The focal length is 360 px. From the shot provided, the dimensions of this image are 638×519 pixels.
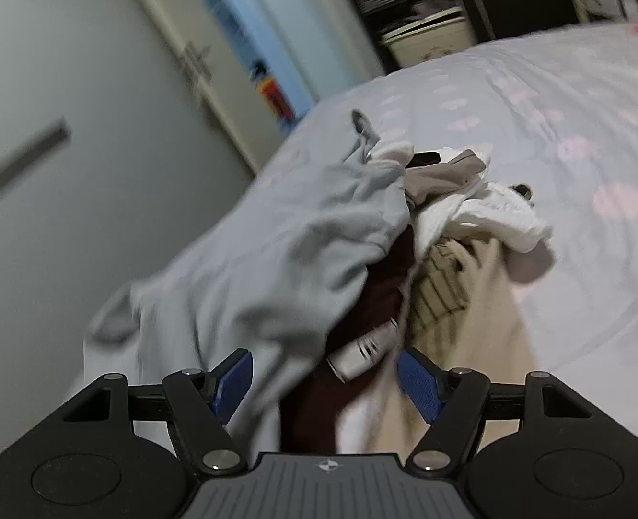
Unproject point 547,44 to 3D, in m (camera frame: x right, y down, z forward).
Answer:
(0.764, -0.739, 0.866)

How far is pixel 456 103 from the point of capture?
2.415 ft

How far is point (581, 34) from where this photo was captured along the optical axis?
0.838 m

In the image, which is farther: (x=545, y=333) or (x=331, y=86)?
(x=331, y=86)

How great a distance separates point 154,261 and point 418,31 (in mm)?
2125

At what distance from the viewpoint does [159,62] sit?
5.323 ft

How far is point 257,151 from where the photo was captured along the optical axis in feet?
7.071

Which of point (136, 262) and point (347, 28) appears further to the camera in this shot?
point (347, 28)

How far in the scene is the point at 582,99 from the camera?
0.489 meters

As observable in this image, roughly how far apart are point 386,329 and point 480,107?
26.13 inches

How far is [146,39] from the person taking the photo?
154.4cm

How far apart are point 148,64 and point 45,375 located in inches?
61.69

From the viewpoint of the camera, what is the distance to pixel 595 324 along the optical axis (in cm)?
21.5

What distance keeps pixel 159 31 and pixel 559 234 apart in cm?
217.9

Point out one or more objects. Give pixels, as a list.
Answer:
- pale grey garment (287,247)

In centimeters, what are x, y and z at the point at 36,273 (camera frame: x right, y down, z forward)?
(-102.8, 4.1, 100.5)

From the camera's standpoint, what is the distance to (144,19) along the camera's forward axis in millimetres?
1525

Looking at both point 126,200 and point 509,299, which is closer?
point 509,299
